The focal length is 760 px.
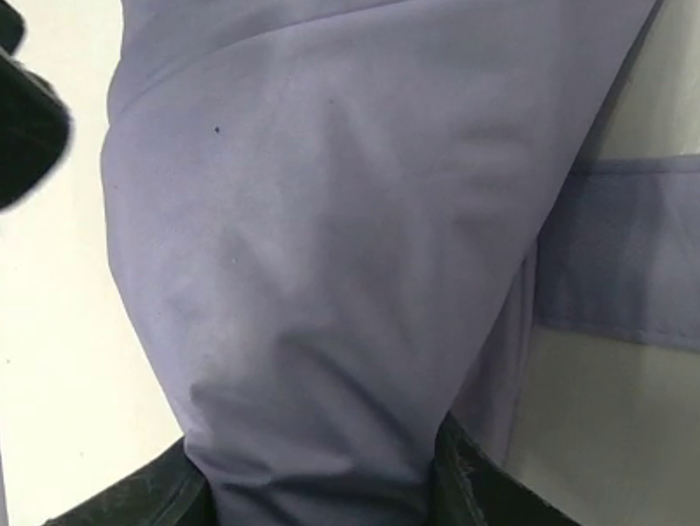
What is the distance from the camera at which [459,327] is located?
0.114 metres

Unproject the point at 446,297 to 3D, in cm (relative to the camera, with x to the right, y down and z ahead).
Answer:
(1.4, 0.5, 11.1)

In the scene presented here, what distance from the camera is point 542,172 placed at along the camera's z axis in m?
0.117

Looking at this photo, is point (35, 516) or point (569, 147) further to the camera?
point (35, 516)

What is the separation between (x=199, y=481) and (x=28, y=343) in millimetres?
444

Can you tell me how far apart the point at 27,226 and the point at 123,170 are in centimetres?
36.5

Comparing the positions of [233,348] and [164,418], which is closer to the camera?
[233,348]

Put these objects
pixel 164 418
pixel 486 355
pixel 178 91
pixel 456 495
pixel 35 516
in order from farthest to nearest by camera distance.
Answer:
1. pixel 35 516
2. pixel 164 418
3. pixel 486 355
4. pixel 178 91
5. pixel 456 495

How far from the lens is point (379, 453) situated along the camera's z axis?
10.6 centimetres

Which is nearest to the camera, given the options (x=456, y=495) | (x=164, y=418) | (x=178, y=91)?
(x=456, y=495)

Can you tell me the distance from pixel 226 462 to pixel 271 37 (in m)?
0.061

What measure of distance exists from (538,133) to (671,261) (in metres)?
0.030

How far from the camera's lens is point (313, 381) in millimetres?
103

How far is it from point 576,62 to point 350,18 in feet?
0.114

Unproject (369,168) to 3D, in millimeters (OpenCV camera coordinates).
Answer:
(3, -13, 106)

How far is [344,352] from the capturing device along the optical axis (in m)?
0.105

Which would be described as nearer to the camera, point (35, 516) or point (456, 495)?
point (456, 495)

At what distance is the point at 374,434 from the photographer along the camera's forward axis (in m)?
0.106

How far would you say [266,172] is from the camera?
0.347 ft

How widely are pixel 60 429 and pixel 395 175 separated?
0.422 m

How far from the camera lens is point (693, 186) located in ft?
0.374

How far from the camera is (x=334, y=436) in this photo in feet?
0.341

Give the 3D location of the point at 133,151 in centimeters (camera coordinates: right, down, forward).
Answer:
(-3.3, -1.7, 11.8)
